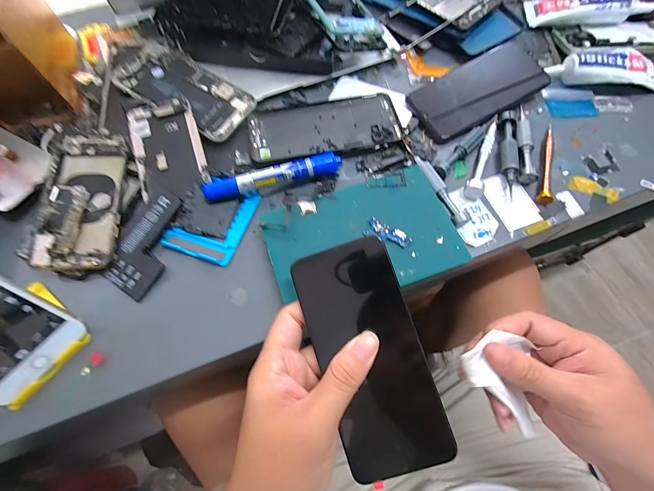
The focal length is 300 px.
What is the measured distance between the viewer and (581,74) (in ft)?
1.125

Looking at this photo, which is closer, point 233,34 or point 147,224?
point 147,224

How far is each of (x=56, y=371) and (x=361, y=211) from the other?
0.285 metres

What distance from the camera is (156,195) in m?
0.294

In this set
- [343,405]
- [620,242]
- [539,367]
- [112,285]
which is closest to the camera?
[343,405]

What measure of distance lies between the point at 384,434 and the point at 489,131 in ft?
1.025

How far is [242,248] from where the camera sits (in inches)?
11.25

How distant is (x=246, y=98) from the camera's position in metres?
0.341

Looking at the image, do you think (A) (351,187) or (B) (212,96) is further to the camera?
(B) (212,96)

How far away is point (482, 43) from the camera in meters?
0.365

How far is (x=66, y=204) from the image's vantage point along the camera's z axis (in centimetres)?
27.9

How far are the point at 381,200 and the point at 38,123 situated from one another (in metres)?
0.393

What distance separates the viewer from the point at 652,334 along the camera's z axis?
0.915m

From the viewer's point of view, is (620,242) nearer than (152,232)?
No

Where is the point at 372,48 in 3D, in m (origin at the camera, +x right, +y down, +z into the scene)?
(0.057, -0.245, 0.372)

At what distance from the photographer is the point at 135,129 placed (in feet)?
1.022

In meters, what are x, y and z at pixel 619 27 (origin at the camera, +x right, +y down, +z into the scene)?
(0.368, -0.274, 0.377)

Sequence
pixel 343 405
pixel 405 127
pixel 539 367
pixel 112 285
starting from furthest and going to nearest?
pixel 405 127 > pixel 112 285 > pixel 539 367 > pixel 343 405

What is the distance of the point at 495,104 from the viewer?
0.330 meters

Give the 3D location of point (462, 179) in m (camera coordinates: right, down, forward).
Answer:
(0.141, -0.068, 0.310)

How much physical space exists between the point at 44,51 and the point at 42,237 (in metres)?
0.206

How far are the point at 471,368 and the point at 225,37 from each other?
0.434 meters

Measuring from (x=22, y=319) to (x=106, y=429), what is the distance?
2.648 ft
